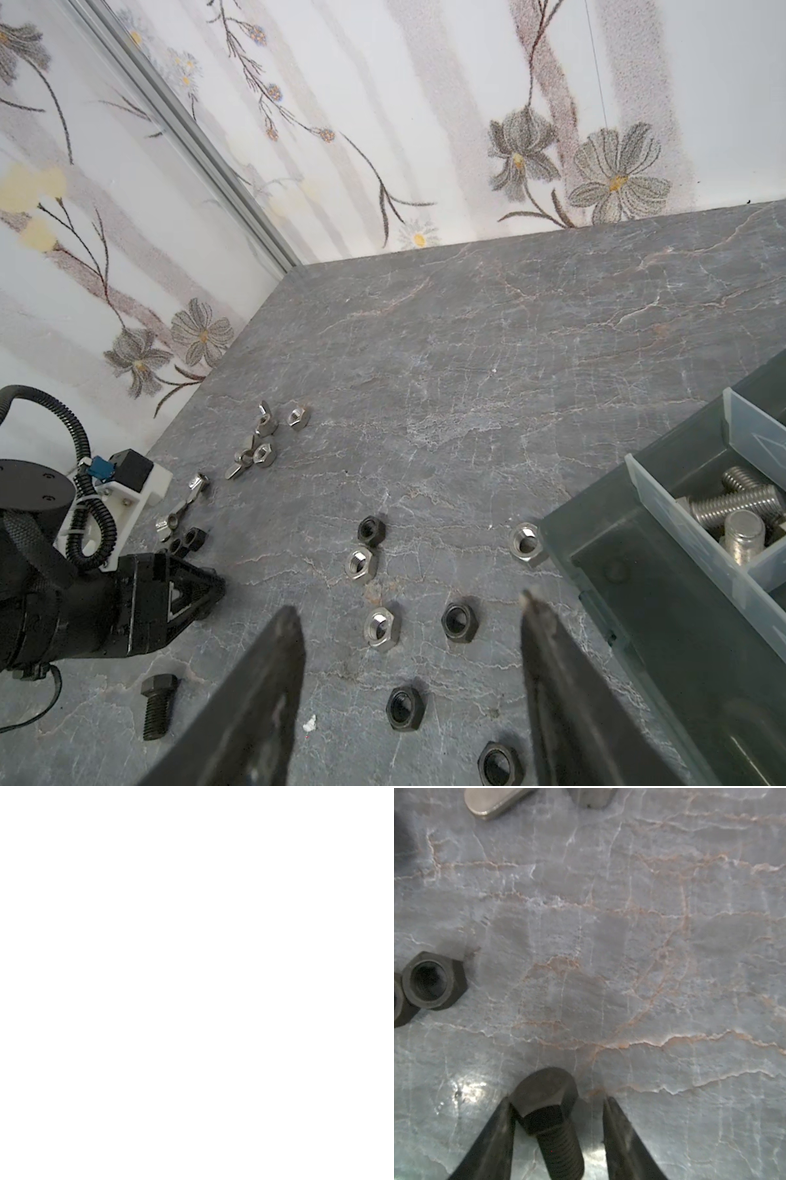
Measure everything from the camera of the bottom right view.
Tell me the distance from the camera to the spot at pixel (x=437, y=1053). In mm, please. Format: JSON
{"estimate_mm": 89}
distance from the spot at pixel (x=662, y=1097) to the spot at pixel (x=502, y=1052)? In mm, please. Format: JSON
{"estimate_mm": 77}
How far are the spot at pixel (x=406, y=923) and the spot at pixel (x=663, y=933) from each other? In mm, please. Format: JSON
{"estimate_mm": 117}
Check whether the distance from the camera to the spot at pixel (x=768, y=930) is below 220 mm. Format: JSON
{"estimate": true}
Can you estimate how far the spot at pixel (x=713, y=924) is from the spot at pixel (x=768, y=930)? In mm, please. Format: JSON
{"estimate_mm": 27}
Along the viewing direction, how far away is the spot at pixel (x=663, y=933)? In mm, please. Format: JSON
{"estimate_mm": 108}
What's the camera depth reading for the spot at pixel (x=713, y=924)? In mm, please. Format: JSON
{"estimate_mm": 112}
